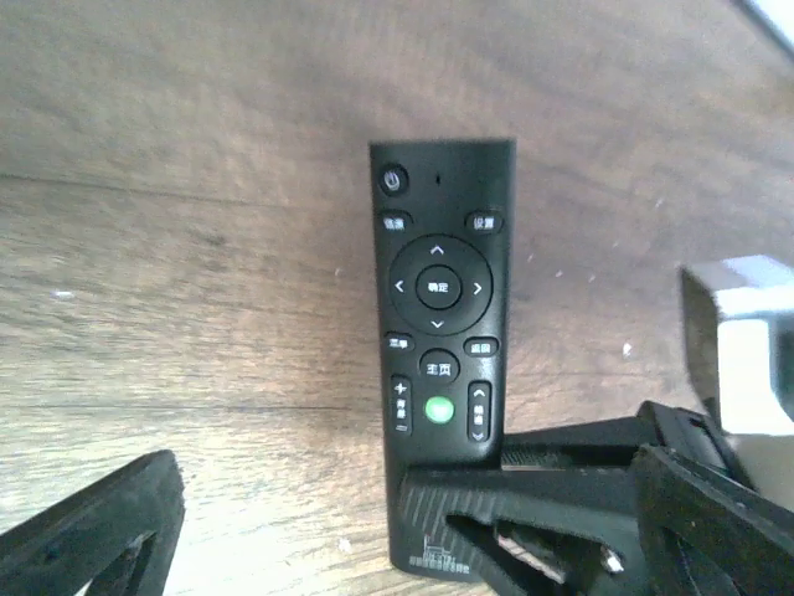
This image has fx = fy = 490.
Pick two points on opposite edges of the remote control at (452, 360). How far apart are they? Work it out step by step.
Physical size ~ 3.7 cm
Edges: (381, 360), (505, 360)
Apparent size = 505 - 381 = 124 px
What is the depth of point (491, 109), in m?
0.246
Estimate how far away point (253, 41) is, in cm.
17.6
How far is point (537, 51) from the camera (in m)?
0.260
